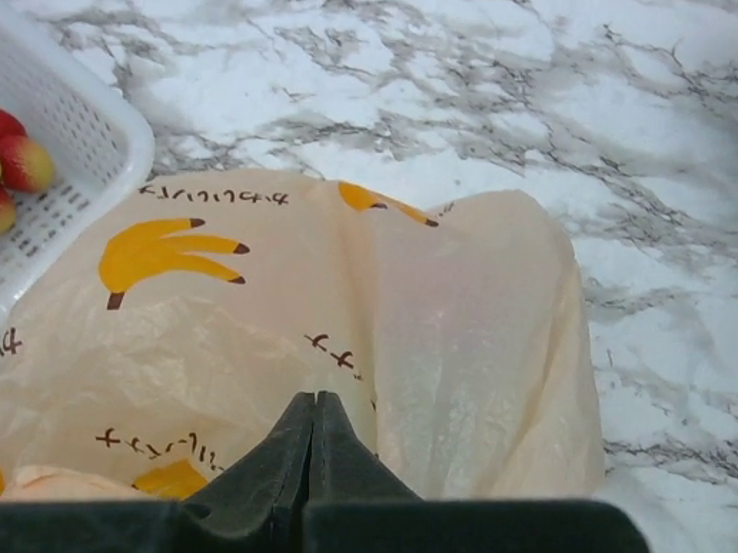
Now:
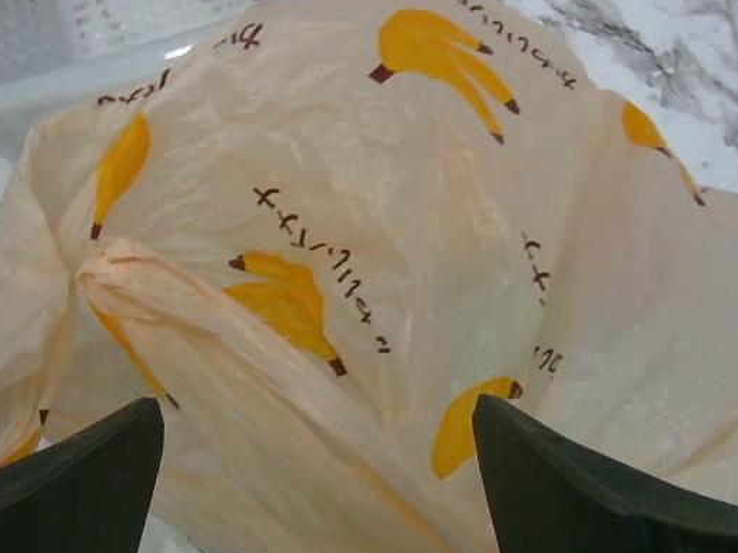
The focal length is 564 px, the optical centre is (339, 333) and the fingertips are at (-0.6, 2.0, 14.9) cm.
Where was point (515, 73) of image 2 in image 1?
[233, 221]
